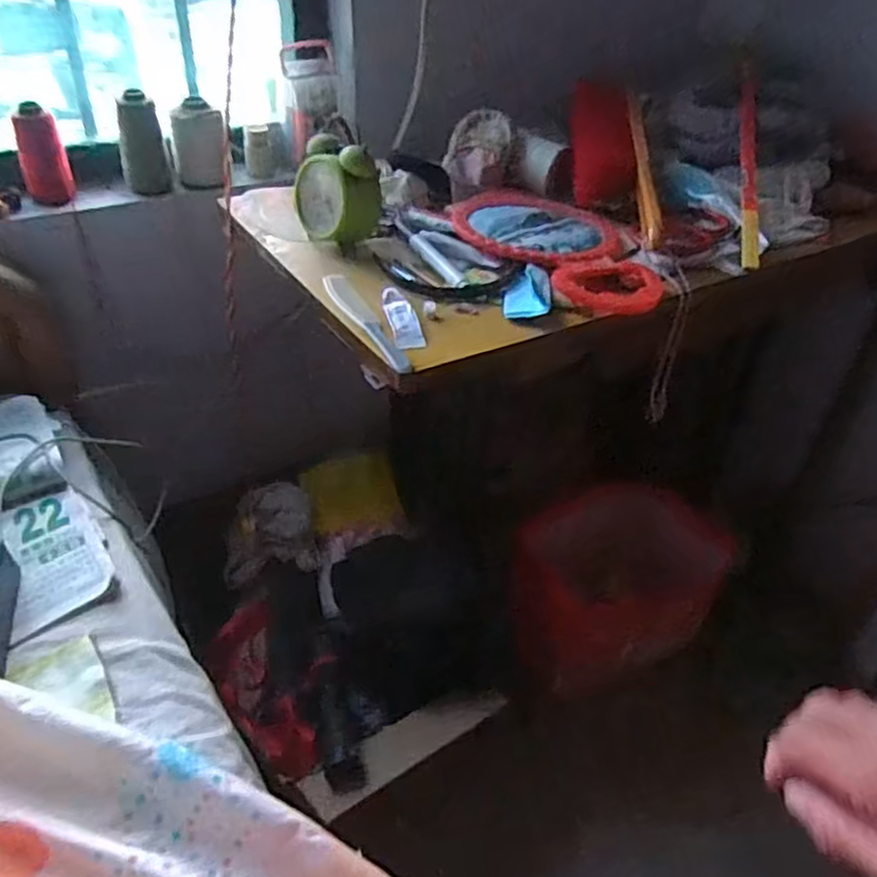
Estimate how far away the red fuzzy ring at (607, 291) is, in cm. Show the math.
Edges: (552, 288), (663, 285)
Physical size ≈ 10.4 cm
Size in the image = √((663 − 552)² + (288 − 285)²) = 111 px
Focal length ≈ 710 px
Distance from the camera = focal length × physical size / size in the image = 710 × 10.4 / 111 = 66.5 cm
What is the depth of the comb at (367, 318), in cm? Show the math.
Edges: (326, 275), (407, 373)
Physical size ≈ 10.9 cm
Size in the image = √((407 − 326)² + (373 − 275)²) = 127 px
Distance from the camera = focal length × physical size / size in the image = 710 × 10.9 / 127 = 60.9 cm
